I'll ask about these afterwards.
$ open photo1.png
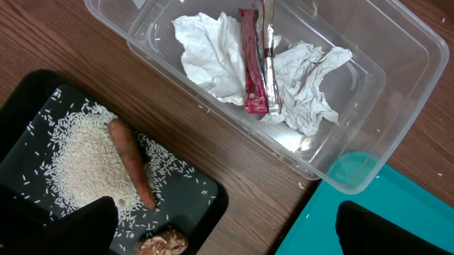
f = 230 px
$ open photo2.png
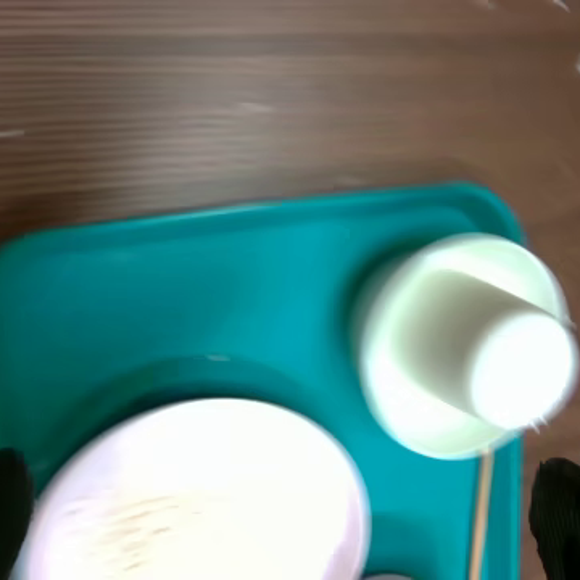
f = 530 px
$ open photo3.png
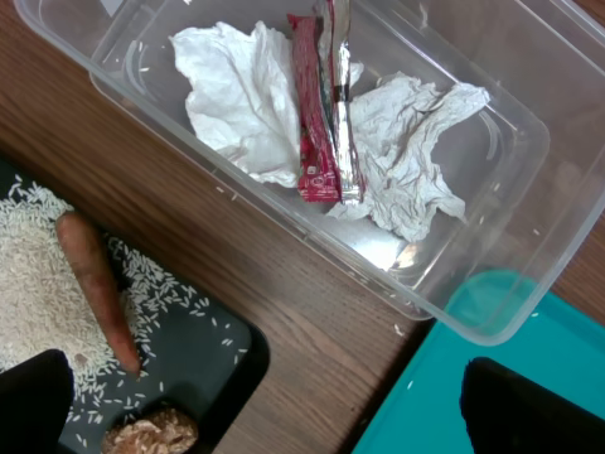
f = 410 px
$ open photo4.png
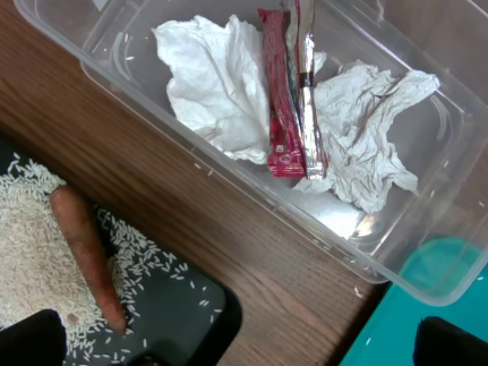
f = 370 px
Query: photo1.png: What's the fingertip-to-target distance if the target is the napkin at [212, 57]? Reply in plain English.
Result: Straight-line range from the fingertips to the napkin at [212, 57]: 23.4 cm.
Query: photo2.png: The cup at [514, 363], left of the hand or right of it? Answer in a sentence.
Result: Horizontally, the cup at [514, 363] is offset from the gripper to the right.
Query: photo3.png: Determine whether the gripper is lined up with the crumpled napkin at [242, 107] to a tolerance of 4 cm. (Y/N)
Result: Y
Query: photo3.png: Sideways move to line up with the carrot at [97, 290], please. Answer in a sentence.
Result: The lateral shift required before the jaws line up with the carrot at [97, 290] is 11.7 cm left.
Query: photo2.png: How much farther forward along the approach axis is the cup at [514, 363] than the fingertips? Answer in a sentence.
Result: Counting only the direction the gripper points, the cup at [514, 363] is ahead of the jaw tips by 12.5 cm.
